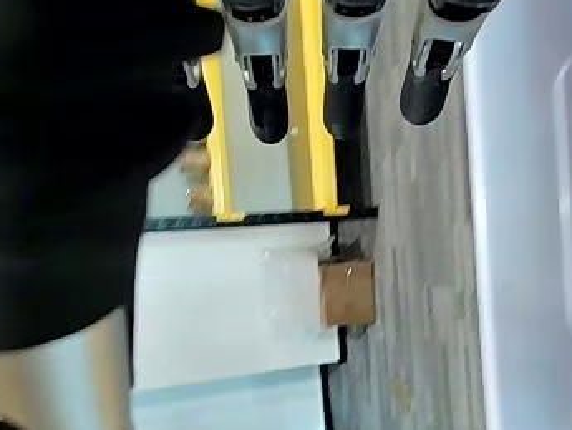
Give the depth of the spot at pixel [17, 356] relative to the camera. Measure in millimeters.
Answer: 64 mm.
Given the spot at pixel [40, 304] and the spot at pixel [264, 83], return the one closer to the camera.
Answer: The spot at pixel [40, 304].
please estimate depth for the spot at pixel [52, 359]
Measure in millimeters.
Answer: 66 mm.
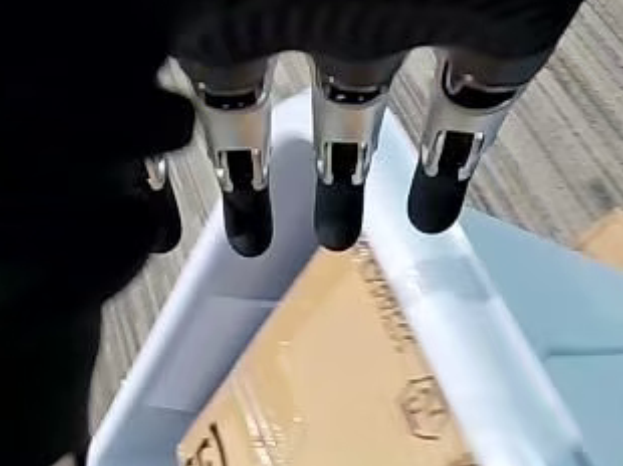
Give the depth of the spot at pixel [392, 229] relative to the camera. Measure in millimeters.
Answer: 224 mm.
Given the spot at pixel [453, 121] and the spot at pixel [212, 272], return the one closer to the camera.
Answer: The spot at pixel [453, 121].
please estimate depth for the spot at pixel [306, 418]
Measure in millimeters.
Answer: 321 mm.
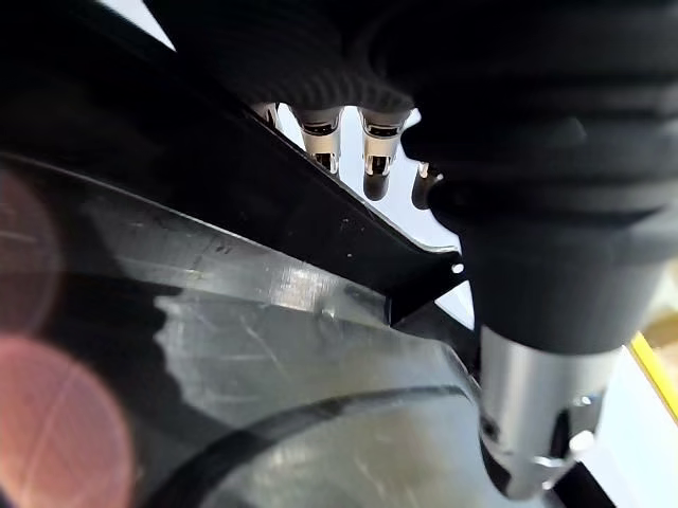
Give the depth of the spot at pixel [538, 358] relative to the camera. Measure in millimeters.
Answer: 70 mm.
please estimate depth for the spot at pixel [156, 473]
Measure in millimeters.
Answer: 80 mm.
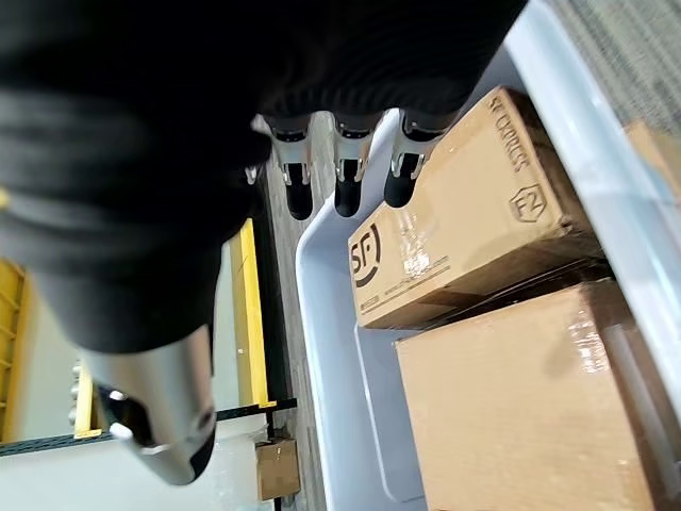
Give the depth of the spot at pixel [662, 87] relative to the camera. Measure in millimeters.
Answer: 432 mm.
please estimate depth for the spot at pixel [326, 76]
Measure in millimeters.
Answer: 65 mm.
